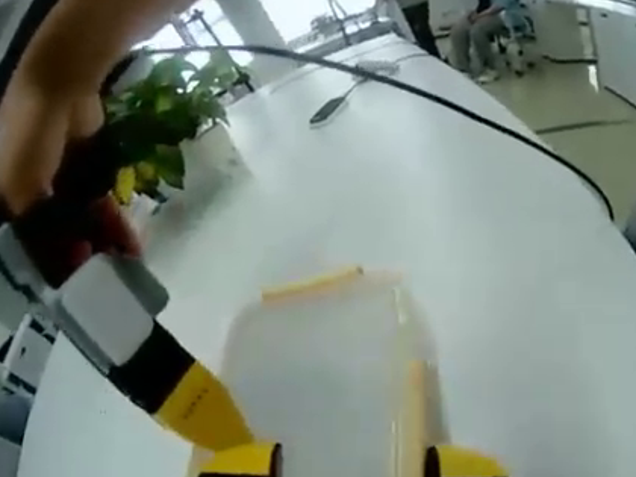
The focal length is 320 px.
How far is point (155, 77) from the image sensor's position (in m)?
0.475

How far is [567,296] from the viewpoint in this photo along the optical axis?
6.41 inches

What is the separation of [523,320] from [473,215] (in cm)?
11.3

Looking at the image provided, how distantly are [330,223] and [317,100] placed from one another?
0.572 m

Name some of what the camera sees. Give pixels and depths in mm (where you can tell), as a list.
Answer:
- clear plastic food container (329, 439)
- yellow latch (312, 285): 286 mm

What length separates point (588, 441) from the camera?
0.096 meters

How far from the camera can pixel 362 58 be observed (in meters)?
1.049

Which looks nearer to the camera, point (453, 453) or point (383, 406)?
point (453, 453)

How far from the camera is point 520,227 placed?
22.2 centimetres

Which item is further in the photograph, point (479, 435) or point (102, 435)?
point (102, 435)

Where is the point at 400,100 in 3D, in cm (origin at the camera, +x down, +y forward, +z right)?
(-26.0, 53.8, 14.2)

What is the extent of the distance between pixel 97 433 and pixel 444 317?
17.93 inches

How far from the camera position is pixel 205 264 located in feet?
1.389

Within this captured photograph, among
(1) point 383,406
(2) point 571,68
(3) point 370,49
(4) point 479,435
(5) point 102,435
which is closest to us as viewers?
(4) point 479,435

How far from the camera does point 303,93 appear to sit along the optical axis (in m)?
0.959

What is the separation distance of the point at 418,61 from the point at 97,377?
0.980m

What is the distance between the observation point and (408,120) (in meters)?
0.458

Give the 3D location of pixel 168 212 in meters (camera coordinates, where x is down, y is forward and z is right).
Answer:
(-0.076, 0.724, -0.365)
